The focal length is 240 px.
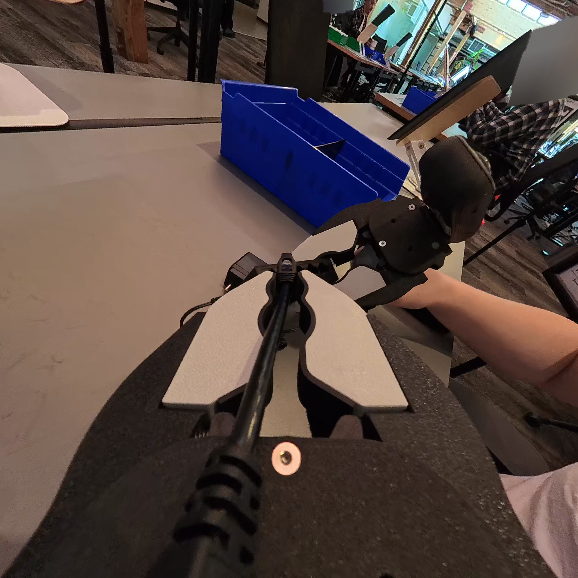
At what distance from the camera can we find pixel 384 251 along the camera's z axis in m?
0.213

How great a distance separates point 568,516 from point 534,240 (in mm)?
5069

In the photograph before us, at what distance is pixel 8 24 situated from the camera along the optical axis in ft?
6.080

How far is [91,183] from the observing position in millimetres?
279

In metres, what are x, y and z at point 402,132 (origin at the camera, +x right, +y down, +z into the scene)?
(0.316, -0.437, 0.675)

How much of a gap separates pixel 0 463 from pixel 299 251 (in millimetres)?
237

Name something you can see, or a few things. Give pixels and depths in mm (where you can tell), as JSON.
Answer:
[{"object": "switch", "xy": [315, 267]}, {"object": "blue bin", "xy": [300, 159], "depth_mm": 343}, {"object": "black ethernet cord", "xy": [275, 325]}]

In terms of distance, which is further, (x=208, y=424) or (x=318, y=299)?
(x=318, y=299)

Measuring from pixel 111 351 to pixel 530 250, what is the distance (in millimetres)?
4724

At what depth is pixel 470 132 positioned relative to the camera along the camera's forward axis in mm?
1655

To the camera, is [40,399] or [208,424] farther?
[40,399]

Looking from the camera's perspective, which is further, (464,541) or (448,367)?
(448,367)

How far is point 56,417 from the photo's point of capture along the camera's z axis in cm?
15.3

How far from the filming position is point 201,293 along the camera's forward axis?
0.803ft

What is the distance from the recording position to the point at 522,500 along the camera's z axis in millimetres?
232

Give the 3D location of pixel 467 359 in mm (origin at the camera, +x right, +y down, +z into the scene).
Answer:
(1082, 428, 1472)

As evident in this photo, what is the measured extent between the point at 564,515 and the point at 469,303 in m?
0.188

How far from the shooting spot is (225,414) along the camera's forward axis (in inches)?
2.37
